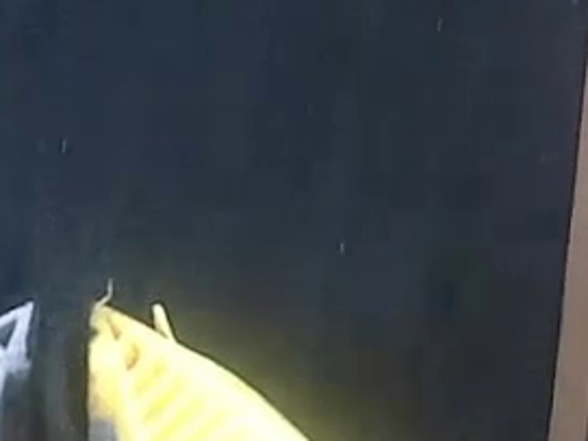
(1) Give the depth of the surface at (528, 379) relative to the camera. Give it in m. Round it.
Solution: 0.18 m
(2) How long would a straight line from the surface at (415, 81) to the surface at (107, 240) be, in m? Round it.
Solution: 0.07 m
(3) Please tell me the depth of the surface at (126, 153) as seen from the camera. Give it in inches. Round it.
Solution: 7 in
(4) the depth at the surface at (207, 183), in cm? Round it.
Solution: 18 cm
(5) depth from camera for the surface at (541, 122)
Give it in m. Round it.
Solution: 0.19 m
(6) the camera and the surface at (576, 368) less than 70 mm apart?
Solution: No
